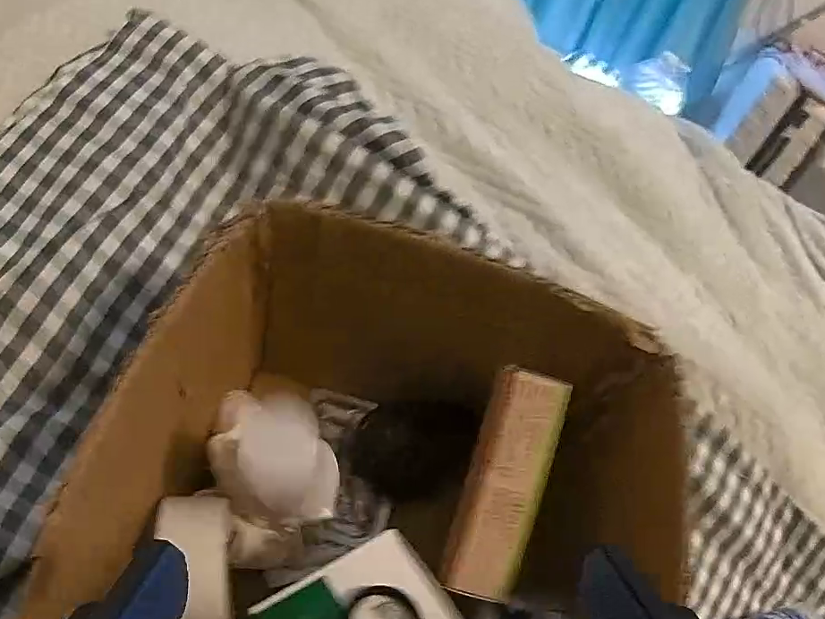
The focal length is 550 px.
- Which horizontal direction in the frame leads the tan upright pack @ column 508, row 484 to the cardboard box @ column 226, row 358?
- Left.
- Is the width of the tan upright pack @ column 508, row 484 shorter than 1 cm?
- No.
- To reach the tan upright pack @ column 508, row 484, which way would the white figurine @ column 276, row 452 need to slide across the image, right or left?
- Right.
